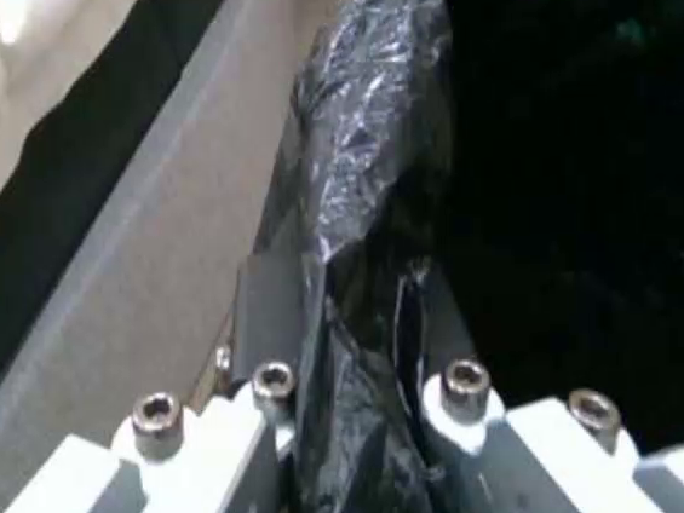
1. For the log: distance between the spot at pixel (551, 23) and the spot at pixel (109, 278)?
1) 41.1 centimeters 2) 79.4 centimeters 3) 153.5 centimeters
1)
2. The spot at pixel (551, 23) and the spot at pixel (125, 148): how much farther off is the second one?
1) 337.9 centimeters 2) 36.2 centimeters 3) 76.2 centimeters 4) 160.5 centimeters
2)
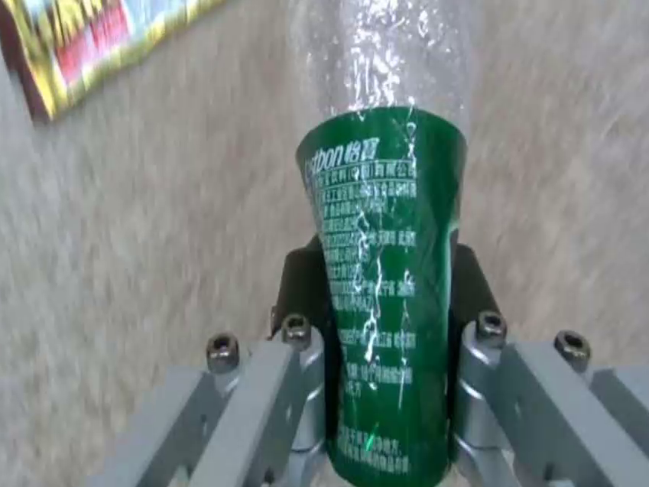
3. For the log: distance between the bottle at (382, 280) and the spot at pixel (250, 252)?
1) 8.5 centimeters 2) 5.1 centimeters 3) 3.0 centimeters
1)
4. The bottle at (382, 280) and the spot at pixel (179, 183): how much farther off is the second one?
1) 27.7 centimeters 2) 11.3 centimeters 3) 7.3 centimeters 4) 17.7 centimeters
3)
